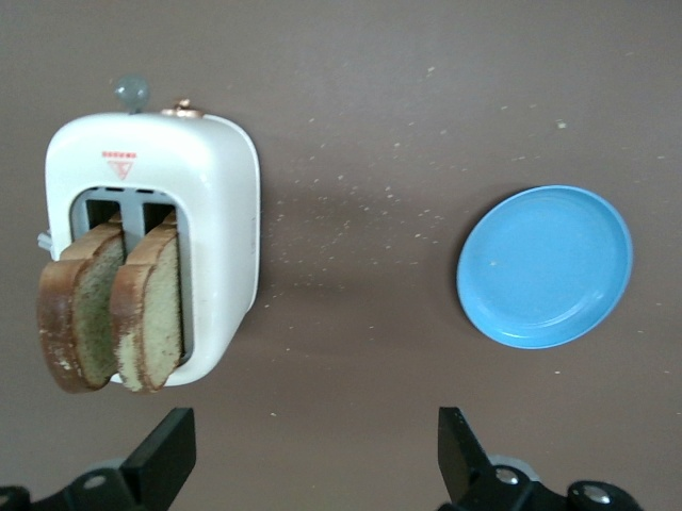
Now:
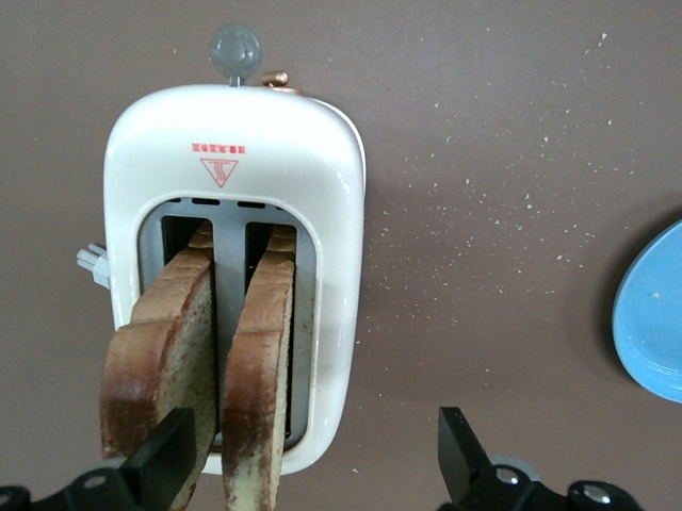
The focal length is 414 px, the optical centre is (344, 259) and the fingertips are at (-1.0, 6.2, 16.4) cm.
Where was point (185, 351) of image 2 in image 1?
[97, 283]
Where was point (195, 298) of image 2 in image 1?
[106, 251]
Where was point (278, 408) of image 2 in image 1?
[155, 317]
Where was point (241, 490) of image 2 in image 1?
[124, 358]
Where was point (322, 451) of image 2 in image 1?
[210, 368]
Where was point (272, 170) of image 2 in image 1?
[155, 168]
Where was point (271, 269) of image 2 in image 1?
[158, 233]
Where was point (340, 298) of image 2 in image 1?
[209, 253]
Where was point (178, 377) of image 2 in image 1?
[91, 297]
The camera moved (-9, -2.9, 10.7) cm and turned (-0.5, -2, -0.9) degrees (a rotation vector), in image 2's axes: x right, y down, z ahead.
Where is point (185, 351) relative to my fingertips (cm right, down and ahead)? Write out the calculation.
In image 1: (97, 283)
Lens distortion: small
Corrected for the turn = (97, 283) rotated by (0.5, 2, 0.9) degrees = (116, 275)
Parallax in y = 275 - 351 = -76 px
Pixels from centre = 275 - 259 = 16 px
Depth = (focal length * move down - pixels from centre * move ahead) / parallax = (414 * (-2.9) - 16 * 10.7) / (-76) = (-1200.6 - 171.2) / (-76) = -1371.8 / (-76) = 18.1 cm
Right of the camera = (x - centre x) * depth / focal length = (185 - 344) * 18.1 / 414 = -7.0 cm
Down from the camera = (y - centre y) * depth / focal length = (351 - 259) * 18.1 / 414 = 4.0 cm
Offset = (right, down, depth) - fingertips = (-7.0, 4.0, 18.1) - (-1.0, 6.2, 16.4) = (-6.0, -2.2, 1.7) cm
Between the fingers? no
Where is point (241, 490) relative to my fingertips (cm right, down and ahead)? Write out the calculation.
In image 1: (124, 358)
Lens distortion: small
Corrected for the turn = (124, 358) rotated by (0.5, 2, 0.9) degrees = (141, 349)
Parallax in y = 349 - 490 = -141 px
Pixels from centre = 349 - 259 = 90 px
Depth = (focal length * move down - pixels from centre * move ahead) / parallax = (414 * (-2.9) - 90 * 10.7) / (-141) = (-1200.6 - 963) / (-141) = -2163.6 / (-141) = 15.3 cm
Right of the camera = (x - centre x) * depth / focal length = (241 - 344) * 15.3 / 414 = -3.8 cm
Down from the camera = (y - centre y) * depth / focal length = (490 - 259) * 15.3 / 414 = 8.5 cm
Offset = (right, down, depth) - fingertips = (-3.8, 8.5, 15.3) - (-1.0, 6.2, 16.4) = (-2.8, 2.3, -1.1) cm
Between the fingers? no
